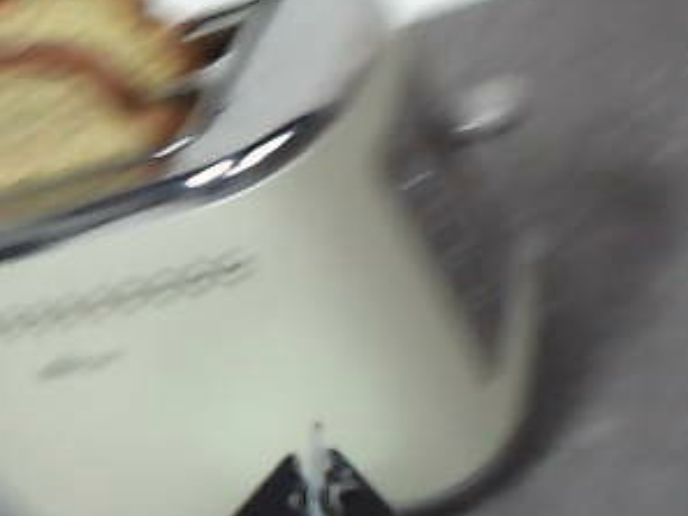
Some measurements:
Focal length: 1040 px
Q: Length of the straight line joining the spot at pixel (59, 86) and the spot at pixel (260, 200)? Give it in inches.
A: 3.2 inches.
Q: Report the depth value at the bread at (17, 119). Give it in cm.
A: 35.6 centimetres.
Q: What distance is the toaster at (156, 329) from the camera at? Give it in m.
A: 0.357 metres.
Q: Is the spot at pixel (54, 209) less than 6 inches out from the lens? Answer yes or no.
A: No.
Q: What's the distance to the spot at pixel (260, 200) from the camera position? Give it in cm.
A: 32.1 centimetres.
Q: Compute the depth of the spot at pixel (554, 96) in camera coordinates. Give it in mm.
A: 629 millimetres.
